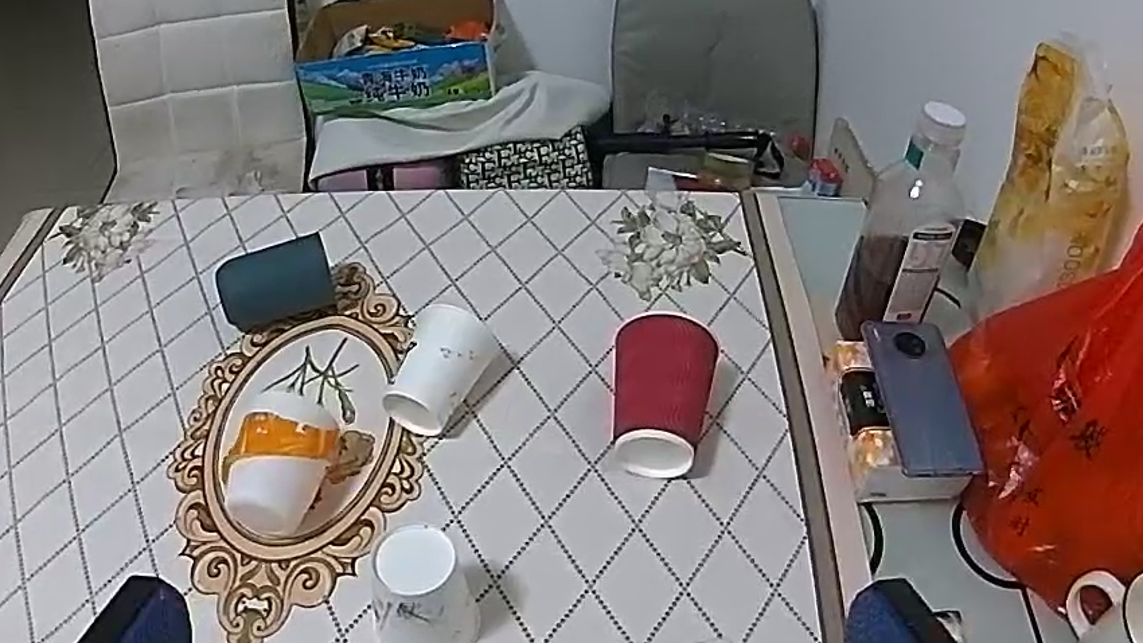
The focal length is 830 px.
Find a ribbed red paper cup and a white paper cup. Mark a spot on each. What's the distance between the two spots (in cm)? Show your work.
Ribbed red paper cup: pixel (666, 351), depth: about 63.1 cm
White paper cup: pixel (449, 351), depth: about 65.2 cm
Difference in the image plane: about 16.8 cm
Depth difference = 65.2 - 63.1 = 2.1 cm
Straight-line distance = sqrt(difference in the image plane^2 + depth difference^2) = sqrt(16.8^2 + 2.1^2) = 16.9 cm
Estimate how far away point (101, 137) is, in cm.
249.0
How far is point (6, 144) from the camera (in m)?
2.518
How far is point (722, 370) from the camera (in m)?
0.709
